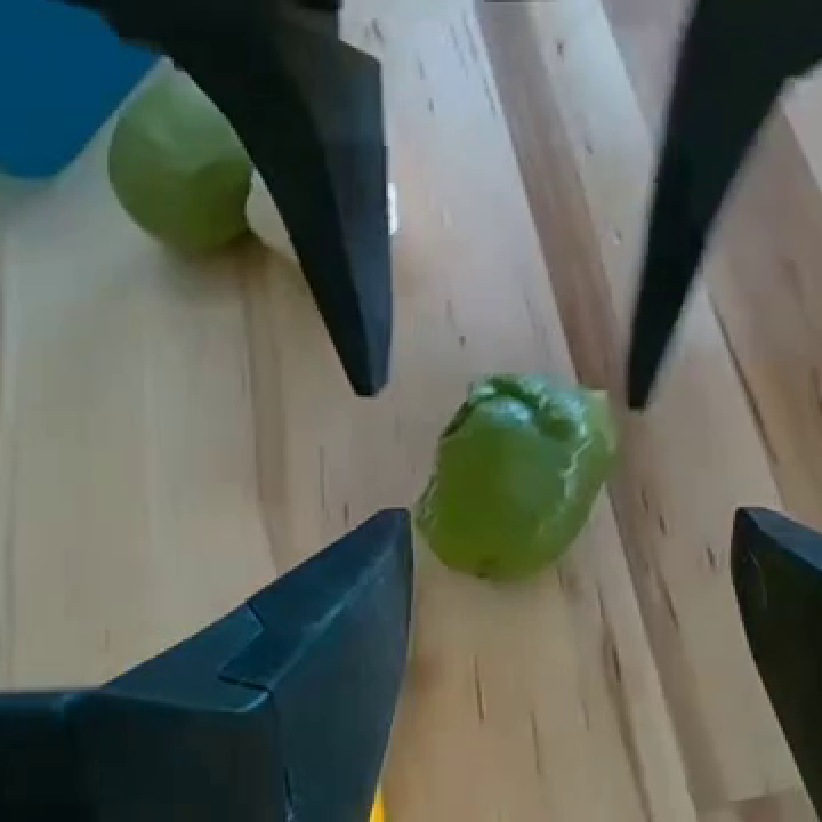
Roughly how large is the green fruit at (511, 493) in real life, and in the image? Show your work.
Actual size ≈ 4.9 cm
Endpoints: (483, 576), (551, 379)
Apparent size = √((551 − 483)² + (576 − 379)²) = 208 px
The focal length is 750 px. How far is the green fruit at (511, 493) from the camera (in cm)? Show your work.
Depth = focal length × actual size ÷ apparent size = 750 × 4.9 ÷ 208 = 17.7 cm
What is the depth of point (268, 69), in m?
0.121
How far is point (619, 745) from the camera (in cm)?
18.2
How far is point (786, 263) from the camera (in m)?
0.219
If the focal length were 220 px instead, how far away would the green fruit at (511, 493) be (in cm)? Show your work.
Depth = focal length × actual size ÷ apparent size = 220 × 4.9 ÷ 208 = 5.2 cm
